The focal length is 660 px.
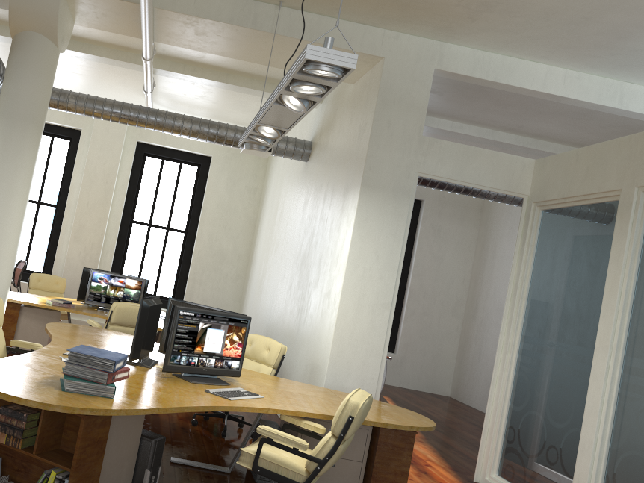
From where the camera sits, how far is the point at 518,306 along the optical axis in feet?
24.0

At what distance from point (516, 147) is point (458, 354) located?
218 inches

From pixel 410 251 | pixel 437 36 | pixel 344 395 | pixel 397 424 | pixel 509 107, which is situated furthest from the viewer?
pixel 410 251

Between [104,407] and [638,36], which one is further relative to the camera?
[638,36]

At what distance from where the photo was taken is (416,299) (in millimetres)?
14551

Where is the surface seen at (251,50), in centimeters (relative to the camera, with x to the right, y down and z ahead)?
(-79, -216, 746)

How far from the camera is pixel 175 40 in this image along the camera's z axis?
7464mm

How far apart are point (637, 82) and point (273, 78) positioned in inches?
169

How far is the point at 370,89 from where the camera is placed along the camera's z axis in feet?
24.4

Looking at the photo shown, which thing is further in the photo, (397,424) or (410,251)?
(410,251)

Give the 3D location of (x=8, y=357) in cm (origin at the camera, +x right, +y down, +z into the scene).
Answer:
(-212, 81, 424)

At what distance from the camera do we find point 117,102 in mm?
9162

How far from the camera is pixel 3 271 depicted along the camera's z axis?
6.45 m

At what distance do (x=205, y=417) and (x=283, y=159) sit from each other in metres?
6.02

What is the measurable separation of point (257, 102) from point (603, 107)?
503 centimetres

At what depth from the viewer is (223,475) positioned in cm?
533

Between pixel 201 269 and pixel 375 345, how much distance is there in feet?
23.2

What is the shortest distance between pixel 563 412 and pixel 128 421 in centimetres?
402

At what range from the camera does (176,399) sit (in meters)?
4.19

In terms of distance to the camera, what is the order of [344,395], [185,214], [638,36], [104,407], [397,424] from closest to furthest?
[104,407] → [397,424] → [344,395] → [638,36] → [185,214]

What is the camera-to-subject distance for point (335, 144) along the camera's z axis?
8.49 m

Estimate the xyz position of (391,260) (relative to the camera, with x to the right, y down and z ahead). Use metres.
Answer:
(0.70, 0.19, 7.11)
